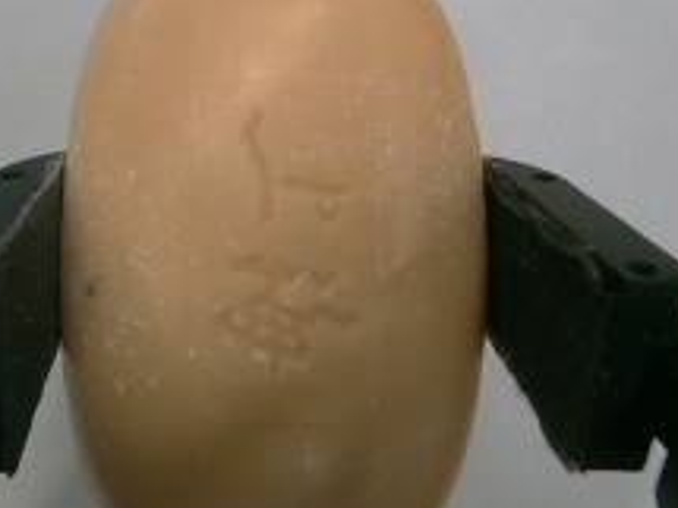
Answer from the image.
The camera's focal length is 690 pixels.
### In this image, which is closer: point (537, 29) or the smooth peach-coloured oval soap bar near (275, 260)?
The smooth peach-coloured oval soap bar near (275, 260).

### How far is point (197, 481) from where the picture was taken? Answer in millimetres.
84 millimetres.

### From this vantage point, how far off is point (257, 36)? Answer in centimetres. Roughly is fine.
9 centimetres.

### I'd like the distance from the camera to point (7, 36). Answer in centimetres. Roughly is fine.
14 centimetres.

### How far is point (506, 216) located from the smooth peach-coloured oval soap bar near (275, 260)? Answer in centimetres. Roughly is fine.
3 centimetres.

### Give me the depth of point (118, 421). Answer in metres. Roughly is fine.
0.08 metres.

